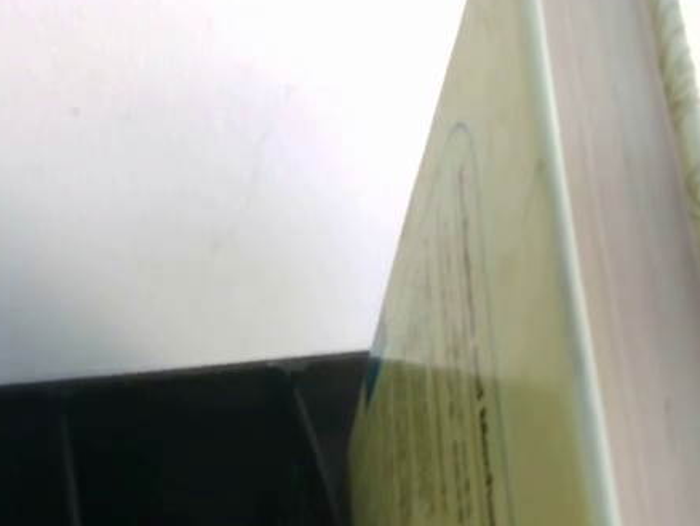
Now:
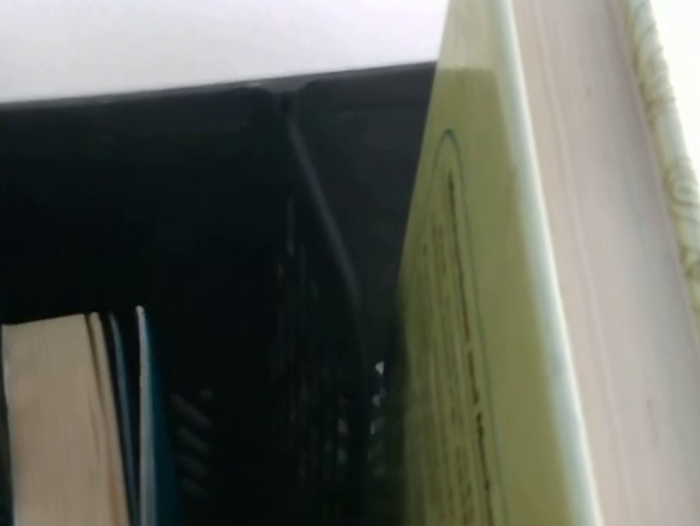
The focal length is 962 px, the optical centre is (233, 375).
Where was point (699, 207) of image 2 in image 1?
moved
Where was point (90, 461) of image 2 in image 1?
out of view
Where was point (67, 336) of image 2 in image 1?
out of view
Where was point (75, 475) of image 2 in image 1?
out of view
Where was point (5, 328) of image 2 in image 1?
out of view
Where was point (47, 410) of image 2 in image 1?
out of view
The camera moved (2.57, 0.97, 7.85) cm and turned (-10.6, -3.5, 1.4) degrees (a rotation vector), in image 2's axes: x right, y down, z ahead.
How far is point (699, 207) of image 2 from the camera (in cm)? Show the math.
Match in image 1: it moved, so can't triangulate
Depth: about 10.4 cm
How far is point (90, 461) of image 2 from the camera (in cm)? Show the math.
Match in image 1: out of view, so can't triangulate
Depth: about 20.9 cm
